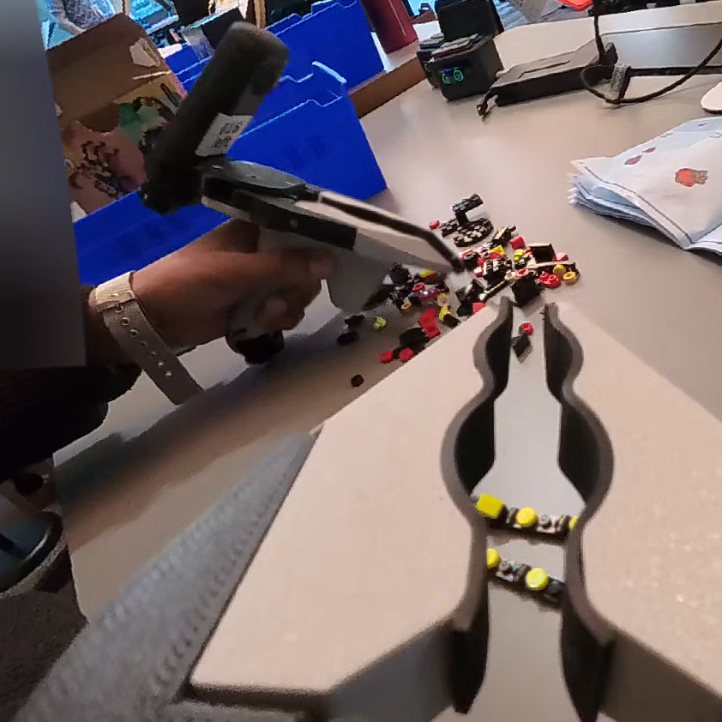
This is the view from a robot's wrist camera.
Operator: How far into the scene is point column 538, row 677, counting from the camera?
Robot: Around 21.8 centimeters
Operator: Find the depth of point column 399, row 460.
Robot: Around 9.2 centimeters
Operator: What's the depth of point column 622, row 432 in this frame?
Robot: Around 9.0 centimeters
